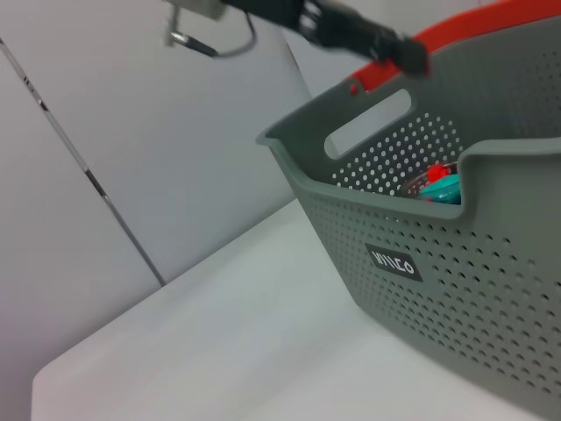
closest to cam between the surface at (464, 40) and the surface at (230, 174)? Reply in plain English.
The surface at (464, 40), it seems.
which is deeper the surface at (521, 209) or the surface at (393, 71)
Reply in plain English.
It would be the surface at (393, 71).
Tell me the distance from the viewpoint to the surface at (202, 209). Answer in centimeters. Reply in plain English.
About 88.3 cm from the camera.
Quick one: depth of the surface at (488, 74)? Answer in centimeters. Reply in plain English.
Roughly 52.1 cm from the viewpoint.
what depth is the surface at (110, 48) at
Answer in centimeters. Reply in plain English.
Around 77.9 cm.
